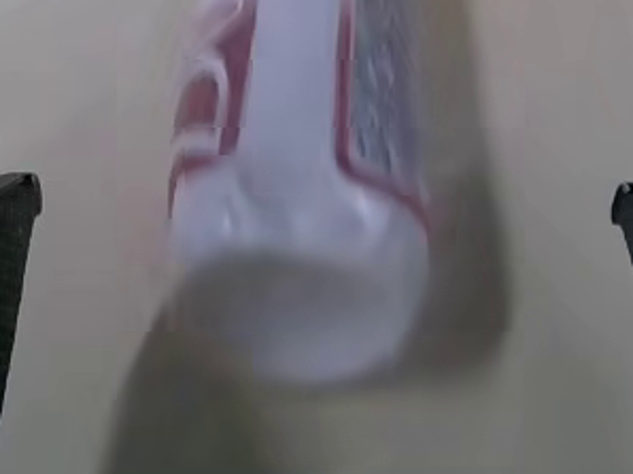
Give a pixel on the white tube, and its distance along the optical axis in centimetres. -> x=309, y=109, 11.0 cm
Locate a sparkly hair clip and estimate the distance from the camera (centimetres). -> There isn't a sparkly hair clip in this view.
Quick one: depth of point x=134, y=309 in centimetres? -> 12.4 cm.
Need depth of point x=366, y=264 from the camera. I need it in centimetres. -> 10.5 cm.
